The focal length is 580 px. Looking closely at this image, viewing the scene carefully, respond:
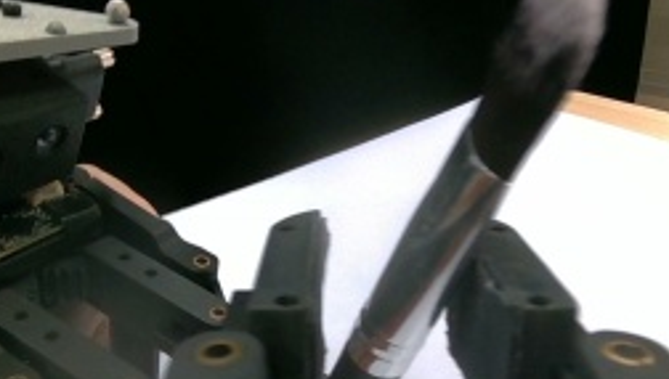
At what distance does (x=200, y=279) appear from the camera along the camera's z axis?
0.16 meters

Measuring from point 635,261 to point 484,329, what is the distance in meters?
0.28

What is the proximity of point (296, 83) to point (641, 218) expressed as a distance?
1.925 feet

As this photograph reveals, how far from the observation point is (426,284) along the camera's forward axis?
3.10 inches

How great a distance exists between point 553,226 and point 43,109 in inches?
12.26

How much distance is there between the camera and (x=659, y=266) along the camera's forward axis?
12.23 inches

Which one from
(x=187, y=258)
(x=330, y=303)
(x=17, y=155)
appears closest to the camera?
(x=17, y=155)

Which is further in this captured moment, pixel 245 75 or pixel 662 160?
pixel 245 75

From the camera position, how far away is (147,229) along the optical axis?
16.6cm

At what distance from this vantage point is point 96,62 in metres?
0.16

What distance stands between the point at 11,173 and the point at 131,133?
647 millimetres

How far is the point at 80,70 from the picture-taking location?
15.1cm

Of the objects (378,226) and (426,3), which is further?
(426,3)

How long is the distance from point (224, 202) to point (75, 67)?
33.6 cm

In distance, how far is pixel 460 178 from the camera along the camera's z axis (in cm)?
7.3

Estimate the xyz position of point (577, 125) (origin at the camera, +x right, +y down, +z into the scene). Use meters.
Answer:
(0.205, -0.053, 0.488)

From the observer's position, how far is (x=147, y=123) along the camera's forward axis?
0.77m

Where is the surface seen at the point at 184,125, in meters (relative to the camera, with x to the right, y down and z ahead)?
(-0.204, -0.085, 0.790)

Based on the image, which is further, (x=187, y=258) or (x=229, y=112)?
(x=229, y=112)

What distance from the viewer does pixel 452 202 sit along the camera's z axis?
0.07m

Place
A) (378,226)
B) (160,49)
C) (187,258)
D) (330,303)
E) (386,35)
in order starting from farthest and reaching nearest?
1. (386,35)
2. (160,49)
3. (378,226)
4. (330,303)
5. (187,258)

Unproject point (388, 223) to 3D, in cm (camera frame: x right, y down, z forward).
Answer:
(3.8, 2.5, 40.3)
